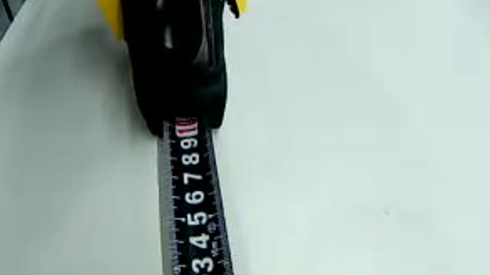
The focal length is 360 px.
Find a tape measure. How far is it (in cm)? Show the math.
Location: (194, 222)
Endpoints: (164, 239), (227, 230)
Size in the image = √((227 - 164)² + (239 - 230)²) = 64 px
Real size ≈ 2.5 cm
Distance from the camera = focal length · real size / size in the image = 360 · 2.5 / 64 = 14.1 cm
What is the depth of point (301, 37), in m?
0.232
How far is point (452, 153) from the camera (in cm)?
16.4
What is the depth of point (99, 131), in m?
0.189
